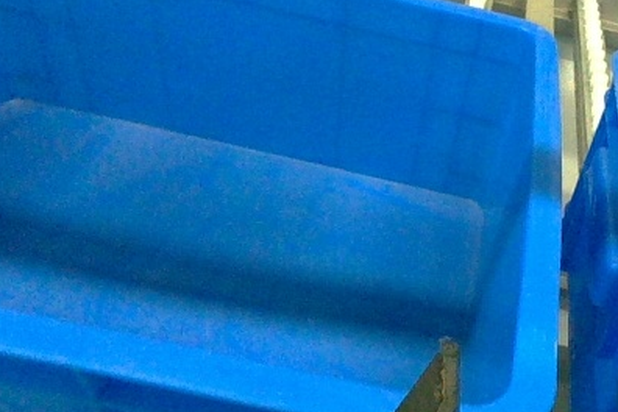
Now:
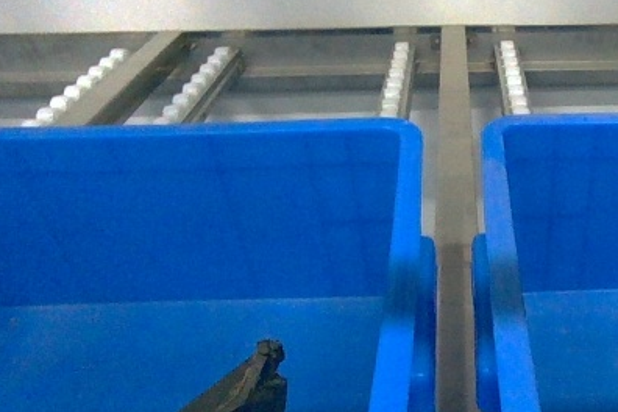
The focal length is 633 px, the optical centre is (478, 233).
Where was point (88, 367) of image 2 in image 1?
[163, 189]
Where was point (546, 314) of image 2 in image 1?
hidden
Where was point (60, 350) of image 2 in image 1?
[136, 166]
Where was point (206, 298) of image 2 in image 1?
[285, 155]
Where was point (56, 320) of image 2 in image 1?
[135, 138]
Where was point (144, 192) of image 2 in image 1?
[263, 30]
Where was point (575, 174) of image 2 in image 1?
out of view
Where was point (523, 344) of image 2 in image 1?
out of view
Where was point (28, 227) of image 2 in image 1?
[136, 36]
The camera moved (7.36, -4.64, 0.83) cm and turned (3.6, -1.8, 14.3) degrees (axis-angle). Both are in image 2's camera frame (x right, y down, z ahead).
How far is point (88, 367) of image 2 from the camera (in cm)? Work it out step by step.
Match in image 1: (163, 189)
Lens distortion: small
With the camera's turn undone = (163, 189) rotated by (-3.6, 1.8, -14.3) degrees = (191, 304)
Parallax in x = 191 − 88 = 103 px
Pixels from centre = 191 − 478 = -287 px
Depth = (focal length × move right − pixels from centre × move ahead) / parallax = (633 × 7.36 − (-287) × 0.83) / 103 = (4658.88 − (-238.21)) / 103 = 4897.09 / 103 = 47.5 cm
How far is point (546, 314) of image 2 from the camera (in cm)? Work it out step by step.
Match in image 1: hidden, so can't triangulate
Depth ≈ 51.5 cm
